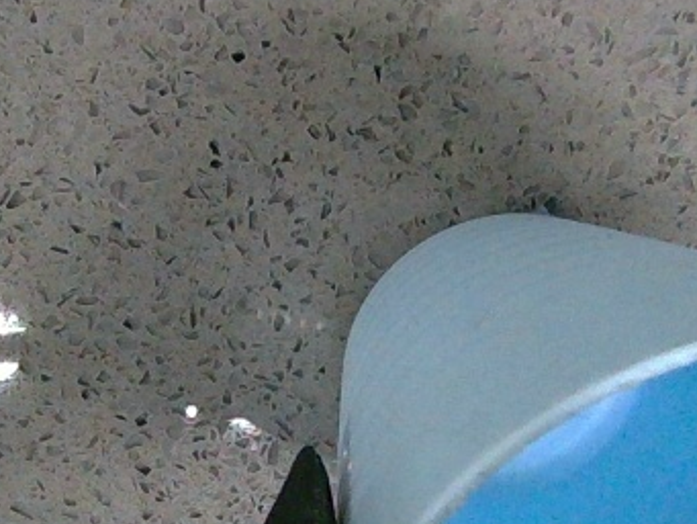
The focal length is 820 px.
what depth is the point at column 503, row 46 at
Roughly 0.150 m.
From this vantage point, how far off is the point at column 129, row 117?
The point at column 129, row 117 sits about 0.133 m away.
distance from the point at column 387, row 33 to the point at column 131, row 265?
Just about 0.058 m.
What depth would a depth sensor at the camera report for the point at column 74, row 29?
Around 0.129 m.
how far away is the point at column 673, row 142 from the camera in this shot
Maybe 0.162 m.
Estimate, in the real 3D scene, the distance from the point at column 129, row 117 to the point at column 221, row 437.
Straight line: 0.058 m.
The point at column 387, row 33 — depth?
The camera is 0.144 m from the point at column 387, row 33.
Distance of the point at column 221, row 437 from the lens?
Maybe 0.146 m.
